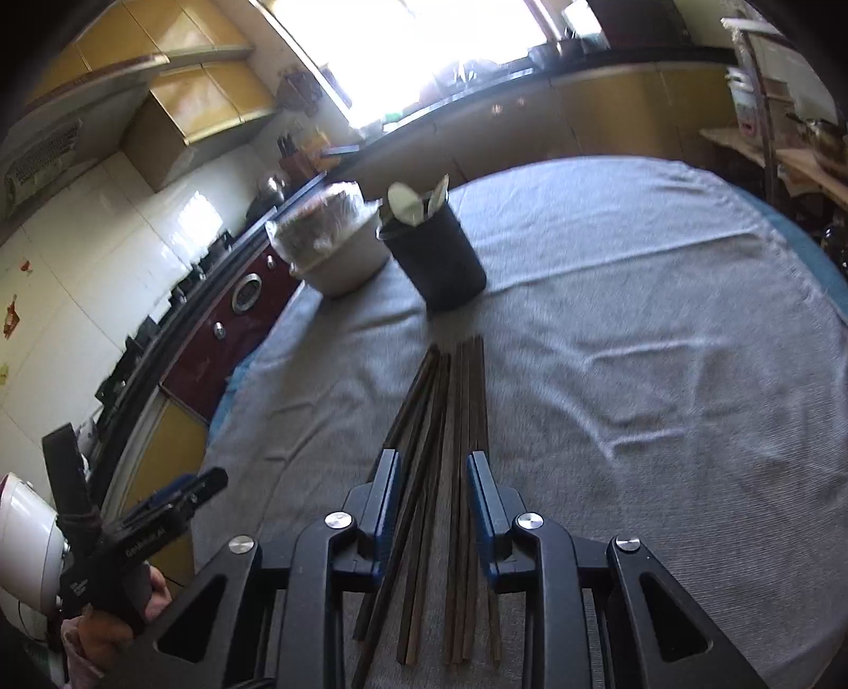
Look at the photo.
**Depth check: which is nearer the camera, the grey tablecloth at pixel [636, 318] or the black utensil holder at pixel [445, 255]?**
The grey tablecloth.

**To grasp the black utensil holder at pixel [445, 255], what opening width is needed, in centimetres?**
Roughly 7.0 cm.

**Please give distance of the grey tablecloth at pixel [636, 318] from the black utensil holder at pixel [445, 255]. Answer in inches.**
Roughly 7.0 in.

